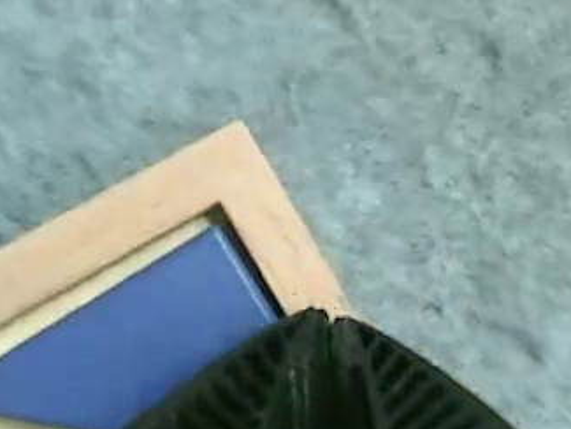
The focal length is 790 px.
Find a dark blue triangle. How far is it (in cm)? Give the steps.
Pixel: (125, 350)
Endpoints: (20, 417), (249, 275)
Apparent size = √((249 - 20)² + (417 - 275)²) = 269 px
Physical size ≈ 3.9 cm
Distance = focal length × physical size / apparent size = 790 × 3.9 / 269 = 11.5 cm
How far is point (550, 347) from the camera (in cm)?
14.2
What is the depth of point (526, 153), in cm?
14.4
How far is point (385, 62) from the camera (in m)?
0.141
